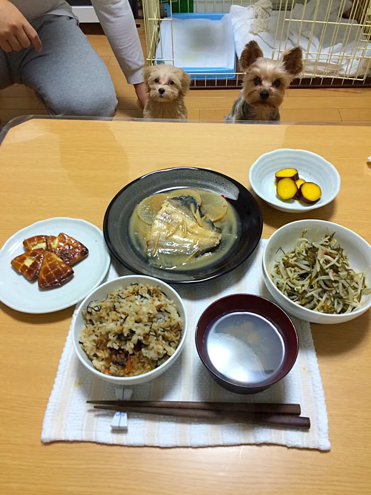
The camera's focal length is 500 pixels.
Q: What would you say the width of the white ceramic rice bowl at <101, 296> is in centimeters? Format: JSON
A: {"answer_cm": 11.9}
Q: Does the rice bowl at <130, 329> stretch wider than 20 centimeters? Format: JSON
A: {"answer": false}
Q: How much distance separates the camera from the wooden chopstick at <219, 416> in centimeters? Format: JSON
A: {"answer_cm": 49.9}
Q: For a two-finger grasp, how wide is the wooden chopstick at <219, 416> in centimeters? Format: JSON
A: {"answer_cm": 0.8}
